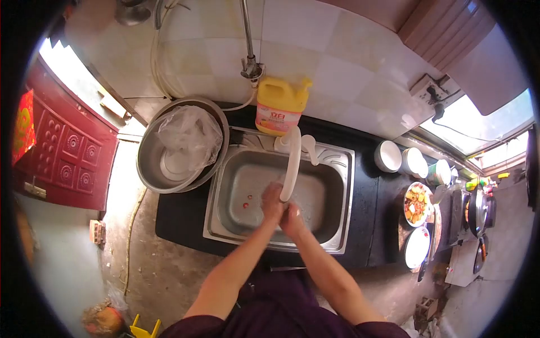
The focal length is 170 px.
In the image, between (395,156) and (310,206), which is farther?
(310,206)

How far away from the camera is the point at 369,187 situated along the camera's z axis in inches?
24.87

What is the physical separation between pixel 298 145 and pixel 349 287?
0.34 metres

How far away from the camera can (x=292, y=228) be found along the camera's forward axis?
44.6cm

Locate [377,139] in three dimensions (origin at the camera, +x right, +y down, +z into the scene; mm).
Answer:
(409, -116, 610)

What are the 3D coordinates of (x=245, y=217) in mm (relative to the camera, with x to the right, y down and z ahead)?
(-135, 216, 725)

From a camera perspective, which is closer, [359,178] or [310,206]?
[359,178]

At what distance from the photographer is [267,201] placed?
504 mm

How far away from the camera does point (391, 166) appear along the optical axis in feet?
1.94

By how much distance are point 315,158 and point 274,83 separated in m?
0.25

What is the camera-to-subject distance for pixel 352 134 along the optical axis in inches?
23.66

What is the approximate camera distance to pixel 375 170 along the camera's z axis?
645mm

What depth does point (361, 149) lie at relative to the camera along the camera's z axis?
0.62m

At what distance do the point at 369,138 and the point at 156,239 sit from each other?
1546mm

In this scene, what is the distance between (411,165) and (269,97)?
0.64 meters

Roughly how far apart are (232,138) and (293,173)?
34.9 centimetres

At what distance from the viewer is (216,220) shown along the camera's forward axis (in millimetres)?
554

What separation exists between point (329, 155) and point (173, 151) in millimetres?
565

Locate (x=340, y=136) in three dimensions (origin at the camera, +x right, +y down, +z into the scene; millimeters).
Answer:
(239, -117, 607)

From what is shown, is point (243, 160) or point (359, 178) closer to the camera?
point (359, 178)

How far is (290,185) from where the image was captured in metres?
0.34
